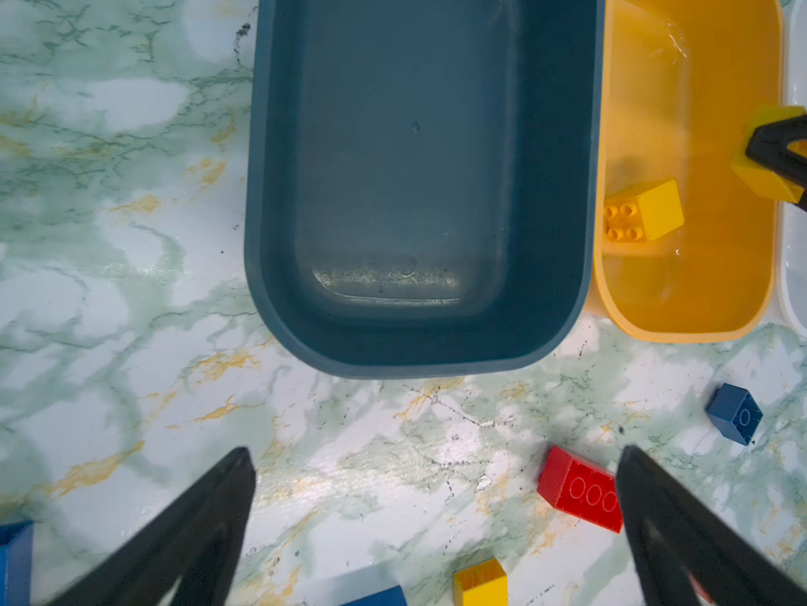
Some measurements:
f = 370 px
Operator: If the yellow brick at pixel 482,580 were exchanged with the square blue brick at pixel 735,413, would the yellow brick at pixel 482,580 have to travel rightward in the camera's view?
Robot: Yes
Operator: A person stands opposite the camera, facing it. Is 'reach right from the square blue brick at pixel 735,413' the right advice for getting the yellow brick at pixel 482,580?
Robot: Yes
